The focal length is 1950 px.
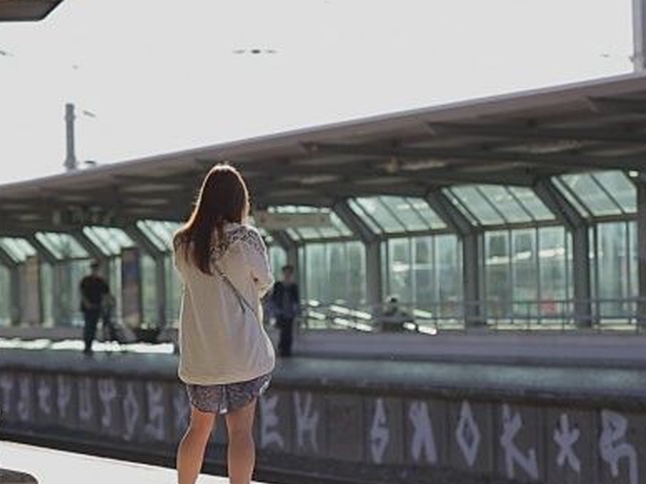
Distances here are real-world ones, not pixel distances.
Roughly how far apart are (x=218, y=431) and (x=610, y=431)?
25.8 feet

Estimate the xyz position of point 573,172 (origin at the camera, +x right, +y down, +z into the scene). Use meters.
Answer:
(4.09, -1.14, 31.87)

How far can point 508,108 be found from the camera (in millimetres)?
22469

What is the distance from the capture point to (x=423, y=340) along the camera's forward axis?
31.2 meters

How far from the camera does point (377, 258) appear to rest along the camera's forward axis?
38.9 metres

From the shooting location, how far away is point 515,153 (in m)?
28.1

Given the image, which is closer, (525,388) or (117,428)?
(525,388)

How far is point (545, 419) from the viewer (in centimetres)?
1656

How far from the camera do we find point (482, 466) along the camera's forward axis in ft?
57.4

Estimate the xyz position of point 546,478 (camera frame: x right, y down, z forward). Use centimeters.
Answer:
(190, 201, 1655)

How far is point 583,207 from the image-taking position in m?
33.2

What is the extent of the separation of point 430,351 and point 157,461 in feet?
30.5

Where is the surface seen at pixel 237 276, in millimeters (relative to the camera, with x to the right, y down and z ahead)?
(-363, 148, 8245)

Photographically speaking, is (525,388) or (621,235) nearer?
(525,388)

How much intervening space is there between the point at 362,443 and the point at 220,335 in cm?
1133

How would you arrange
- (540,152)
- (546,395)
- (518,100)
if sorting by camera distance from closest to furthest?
(546,395), (518,100), (540,152)

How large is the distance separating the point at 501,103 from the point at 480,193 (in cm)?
1263

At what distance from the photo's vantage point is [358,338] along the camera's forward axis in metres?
33.0

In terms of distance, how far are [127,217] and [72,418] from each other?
49.0 feet

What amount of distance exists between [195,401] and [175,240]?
0.70 m

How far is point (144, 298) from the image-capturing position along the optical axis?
47186mm

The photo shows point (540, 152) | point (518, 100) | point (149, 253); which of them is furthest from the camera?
point (149, 253)

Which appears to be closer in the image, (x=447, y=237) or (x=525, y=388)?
(x=525, y=388)
